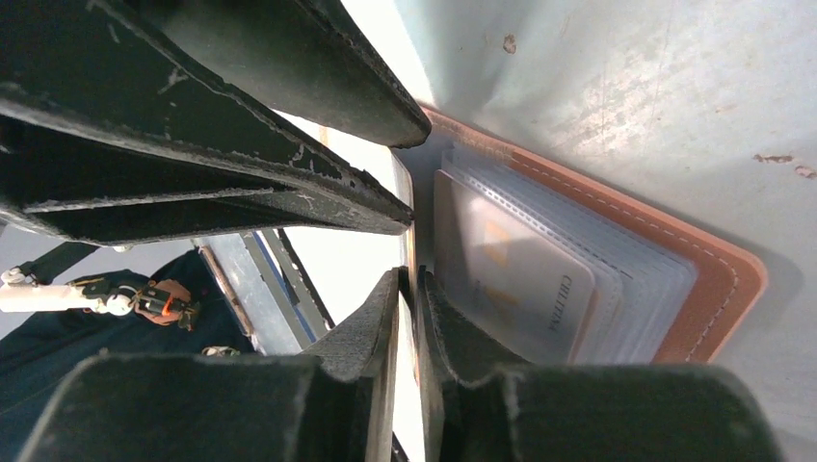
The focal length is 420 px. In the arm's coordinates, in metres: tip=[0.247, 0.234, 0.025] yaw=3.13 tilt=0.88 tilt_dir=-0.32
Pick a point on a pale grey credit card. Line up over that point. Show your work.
Pale grey credit card: at (517, 284)
Spot straight below the gripper: (440, 258)
Gap right in the image ≈ 0.044 m
Gap up in the image ≈ 0.031 m, ignoring height (the point only appears below the landing spot because of the viewpoint)
Image right, in the arm's axes = (cos(yaw), sin(yaw)) = (cos(3.13), sin(3.13)) = (-1.000, 0.012)
Image up, in the arm's axes = (-sin(yaw), cos(yaw)) = (-0.012, -1.000)
Move = gap right * image right + gap up * image up = 0.044 * (-1.000, 0.012) + 0.031 * (-0.012, -1.000) = (-0.044, -0.030) m
New position = tip + move = (0.247, 0.234) + (-0.044, -0.030) = (0.203, 0.204) m
Length of the move = sqrt((-0.044)^2 + (-0.030)^2) = 0.053 m
Lined up before moving (within 0.02 m)? 0.053 >= 0.02, so no
